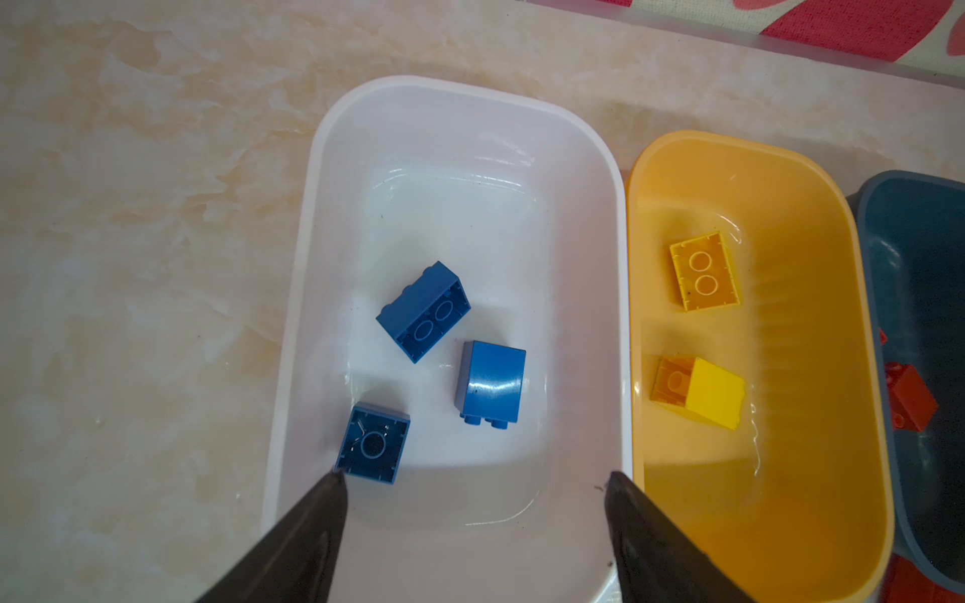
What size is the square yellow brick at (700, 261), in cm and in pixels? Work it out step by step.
Real size ≈ 4.7 cm
Opposite edges: (695, 238), (712, 306)
Size in the image = √((712 - 695)² + (306 - 238)²) = 70 px
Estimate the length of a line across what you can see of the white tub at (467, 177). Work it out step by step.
Real size ≈ 16.3 cm
Opposite edges: (285, 328), (629, 371)
Size in the image = √((629 - 285)² + (371 - 328)²) = 347 px
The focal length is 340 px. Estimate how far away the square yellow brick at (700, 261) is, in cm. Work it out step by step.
Depth = focal length · real size / size in the image = 340 · 4.7 / 70 = 22.8 cm
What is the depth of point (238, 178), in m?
0.213
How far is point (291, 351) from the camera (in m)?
0.143
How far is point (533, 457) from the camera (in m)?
0.219
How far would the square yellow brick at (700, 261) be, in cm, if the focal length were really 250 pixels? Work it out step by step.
Depth = focal length · real size / size in the image = 250 · 4.7 / 70 = 16.8 cm
